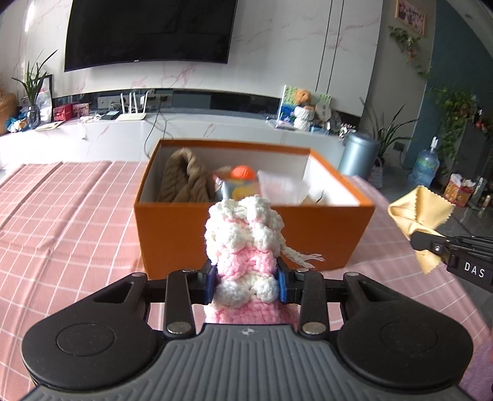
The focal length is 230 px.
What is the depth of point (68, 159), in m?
1.26
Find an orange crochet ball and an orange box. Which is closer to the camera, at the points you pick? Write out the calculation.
Orange crochet ball: at (240, 171), depth ≈ 36.4 cm
Orange box: at (331, 229), depth ≈ 27.6 cm
Compare the depths: 27.6 < 36.4
Closer to the camera: orange box
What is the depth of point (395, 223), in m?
0.48
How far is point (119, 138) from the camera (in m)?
1.28
